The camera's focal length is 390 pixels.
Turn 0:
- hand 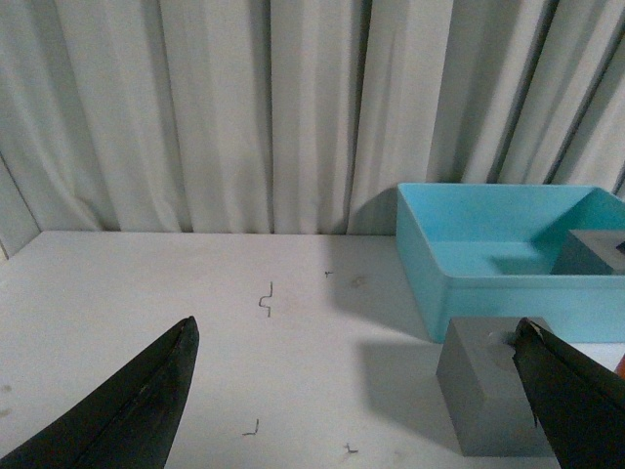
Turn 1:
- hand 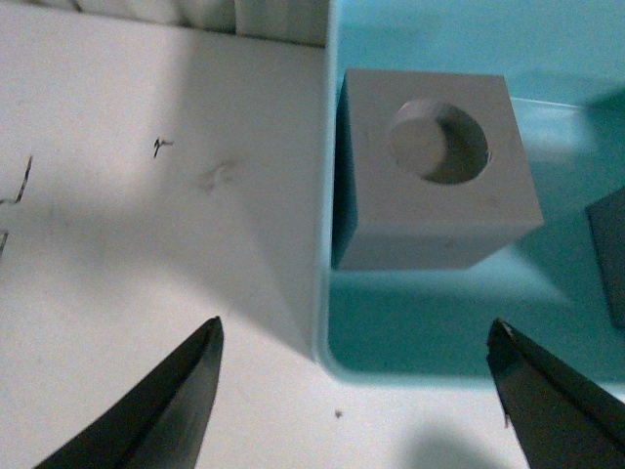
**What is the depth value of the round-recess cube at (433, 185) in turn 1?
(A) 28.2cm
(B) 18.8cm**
(B) 18.8cm

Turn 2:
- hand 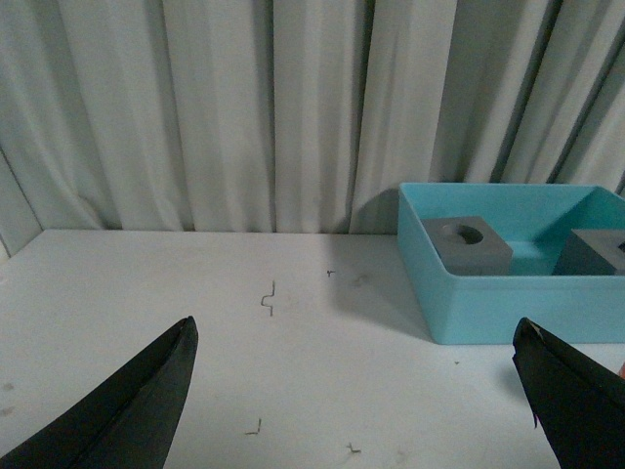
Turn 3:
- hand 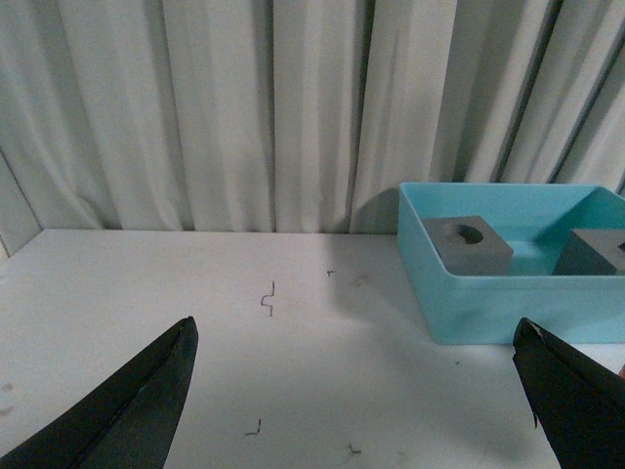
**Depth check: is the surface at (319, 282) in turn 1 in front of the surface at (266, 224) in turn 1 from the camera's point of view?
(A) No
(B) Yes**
(B) Yes

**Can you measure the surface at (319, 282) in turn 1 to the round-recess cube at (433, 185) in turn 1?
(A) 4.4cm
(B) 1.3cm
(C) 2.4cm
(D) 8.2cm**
(D) 8.2cm

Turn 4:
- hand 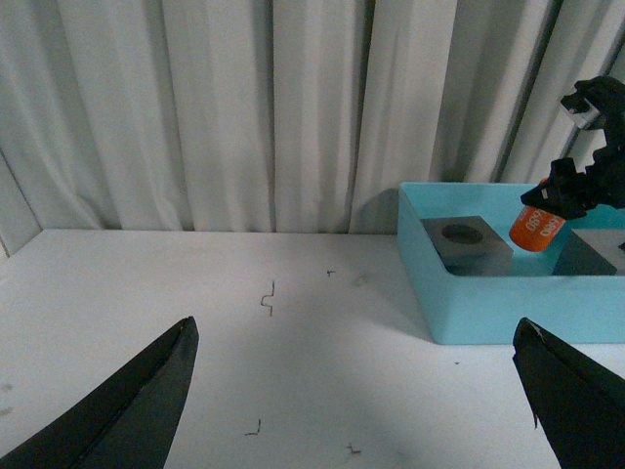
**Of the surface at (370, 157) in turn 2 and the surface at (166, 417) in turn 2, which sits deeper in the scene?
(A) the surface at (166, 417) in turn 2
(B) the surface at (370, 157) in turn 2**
(B) the surface at (370, 157) in turn 2

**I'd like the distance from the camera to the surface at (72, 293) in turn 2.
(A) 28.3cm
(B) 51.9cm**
(B) 51.9cm

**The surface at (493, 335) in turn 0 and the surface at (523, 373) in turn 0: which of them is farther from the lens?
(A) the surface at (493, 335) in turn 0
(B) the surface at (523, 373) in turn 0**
(A) the surface at (493, 335) in turn 0

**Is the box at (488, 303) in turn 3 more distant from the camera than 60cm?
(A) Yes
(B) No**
(B) No

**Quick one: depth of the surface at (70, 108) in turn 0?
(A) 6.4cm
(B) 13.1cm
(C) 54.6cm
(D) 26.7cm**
(C) 54.6cm

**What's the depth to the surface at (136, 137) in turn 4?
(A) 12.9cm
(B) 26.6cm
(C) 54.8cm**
(C) 54.8cm

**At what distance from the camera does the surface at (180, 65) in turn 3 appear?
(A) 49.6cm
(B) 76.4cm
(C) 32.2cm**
(A) 49.6cm

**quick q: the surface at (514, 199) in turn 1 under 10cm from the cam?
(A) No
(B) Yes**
(A) No

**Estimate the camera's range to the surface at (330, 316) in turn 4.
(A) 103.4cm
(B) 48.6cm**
(B) 48.6cm

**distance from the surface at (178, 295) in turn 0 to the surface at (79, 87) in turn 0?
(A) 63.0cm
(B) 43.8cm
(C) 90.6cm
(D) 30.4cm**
(D) 30.4cm

